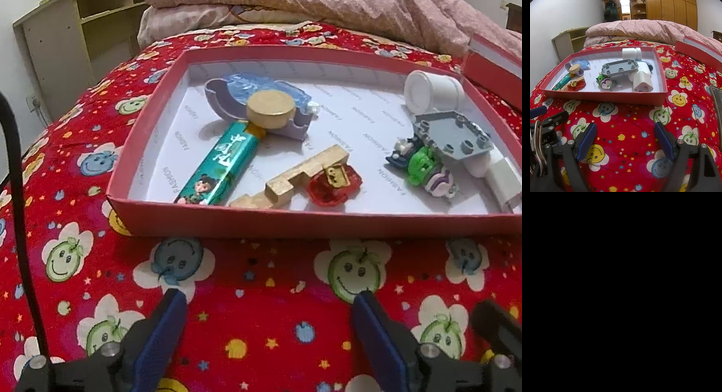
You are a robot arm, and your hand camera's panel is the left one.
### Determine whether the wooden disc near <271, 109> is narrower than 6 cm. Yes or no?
Yes.

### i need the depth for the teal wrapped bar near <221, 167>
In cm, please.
14.5 cm.

